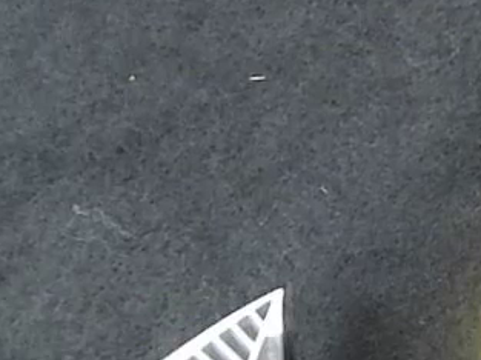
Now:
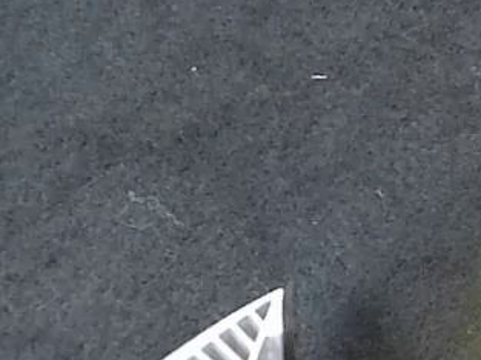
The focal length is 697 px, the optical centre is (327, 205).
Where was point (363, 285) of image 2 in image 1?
[313, 282]
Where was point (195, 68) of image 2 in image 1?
[134, 77]
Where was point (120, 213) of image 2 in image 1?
[66, 226]
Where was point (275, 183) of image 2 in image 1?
[220, 187]
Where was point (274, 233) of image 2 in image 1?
[221, 236]
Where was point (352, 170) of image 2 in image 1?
[296, 168]
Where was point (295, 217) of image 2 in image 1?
[241, 220]
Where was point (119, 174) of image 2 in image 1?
[62, 188]
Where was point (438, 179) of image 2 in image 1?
[382, 172]
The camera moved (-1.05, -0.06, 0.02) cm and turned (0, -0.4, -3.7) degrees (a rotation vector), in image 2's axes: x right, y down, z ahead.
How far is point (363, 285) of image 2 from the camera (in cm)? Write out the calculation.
Same point in image 1: (313, 282)
Lens distortion: small
With the camera's turn undone = (313, 282) rotated by (0, 0.4, 3.7) degrees = (313, 281)
Disparity in x = 313 − 363 = -50 px
Pixels from centre = 313 − 327 = -14 px
Depth = (focal length × move right − pixels from centre × move ahead) / disparity = (697 × (-1.05) − (-14) × 0.02) / (-50) = (-731.85 − (-0.28)) / (-50) = -731.57 / (-50) = 14.6 cm
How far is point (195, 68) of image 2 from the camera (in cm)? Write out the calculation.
Same point in image 1: (134, 77)
Lens distortion: small
With the camera's turn undone = (134, 77) rotated by (0, 0.4, 3.7) degrees = (148, 65)
Disparity in x = 148 − 195 = -47 px
Pixels from centre = 148 − 327 = -179 px
Depth = (focal length × move right − pixels from centre × move ahead) / disparity = (697 × (-1.05) − (-179) × 0.02) / (-47) = (-731.85 − (-3.58)) / (-47) = -728.27 / (-47) = 15.5 cm
